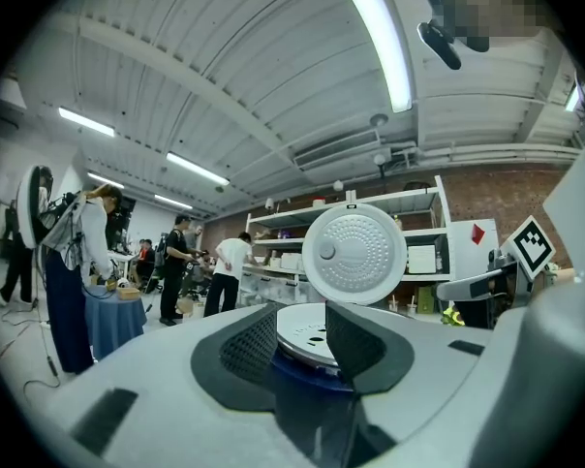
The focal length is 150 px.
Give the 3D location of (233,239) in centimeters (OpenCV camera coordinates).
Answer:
(-85.3, 8.7, 206.5)

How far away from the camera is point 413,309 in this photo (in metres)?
1.037

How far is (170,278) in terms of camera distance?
1.668 meters

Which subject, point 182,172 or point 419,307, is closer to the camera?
point 419,307

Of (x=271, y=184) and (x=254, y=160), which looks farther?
(x=271, y=184)

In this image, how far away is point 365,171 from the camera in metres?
1.987

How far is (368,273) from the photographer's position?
1.072 ft

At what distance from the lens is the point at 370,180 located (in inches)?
82.21

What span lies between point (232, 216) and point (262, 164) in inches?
94.10

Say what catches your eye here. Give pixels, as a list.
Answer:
- tray (299, 333)

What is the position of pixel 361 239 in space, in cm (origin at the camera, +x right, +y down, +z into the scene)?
(18.0, 1.6, 35.8)

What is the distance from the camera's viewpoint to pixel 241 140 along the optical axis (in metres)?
1.988

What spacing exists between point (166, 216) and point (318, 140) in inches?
214.43

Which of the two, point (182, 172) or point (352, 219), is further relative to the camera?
point (182, 172)

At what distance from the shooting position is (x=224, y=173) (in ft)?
9.620

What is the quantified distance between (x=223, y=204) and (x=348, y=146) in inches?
170.14

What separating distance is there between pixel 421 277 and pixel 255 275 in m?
2.110

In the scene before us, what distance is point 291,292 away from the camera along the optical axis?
179.4 centimetres
